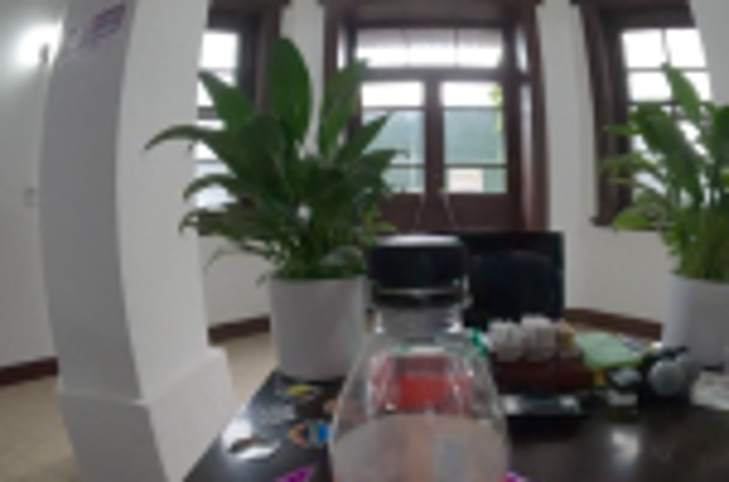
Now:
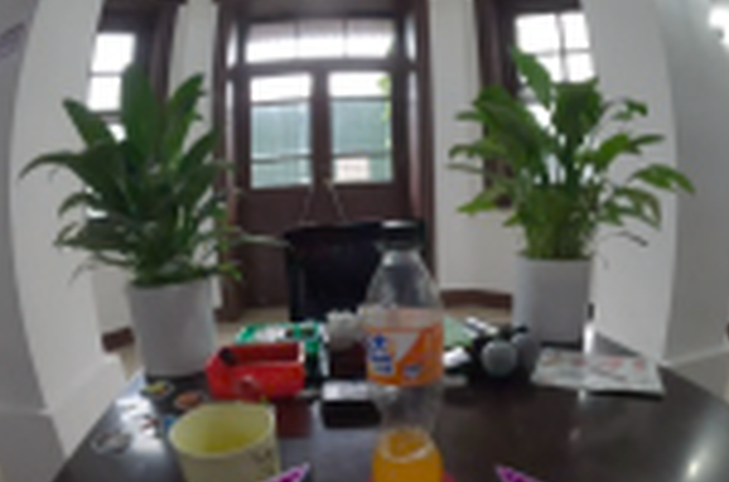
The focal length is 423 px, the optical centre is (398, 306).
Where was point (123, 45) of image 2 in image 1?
[227, 45]
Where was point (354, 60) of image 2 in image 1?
[465, 69]
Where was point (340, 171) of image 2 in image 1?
[452, 180]
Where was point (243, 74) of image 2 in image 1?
[354, 79]
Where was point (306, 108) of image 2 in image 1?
[418, 116]
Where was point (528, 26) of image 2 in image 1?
[634, 41]
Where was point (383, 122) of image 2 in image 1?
[496, 134]
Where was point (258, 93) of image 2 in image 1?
[369, 99]
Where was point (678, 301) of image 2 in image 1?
out of view
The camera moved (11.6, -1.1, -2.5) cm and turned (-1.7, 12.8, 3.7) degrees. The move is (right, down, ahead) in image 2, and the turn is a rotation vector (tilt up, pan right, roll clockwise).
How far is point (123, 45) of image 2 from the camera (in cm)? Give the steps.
Match in image 1: (227, 45)
Lens distortion: too large to triangulate
Depth by eye ~ 258.0 cm
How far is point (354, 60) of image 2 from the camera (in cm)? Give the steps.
Match in image 1: (465, 69)
Lens distortion: too large to triangulate
Depth by eye ~ 337.2 cm
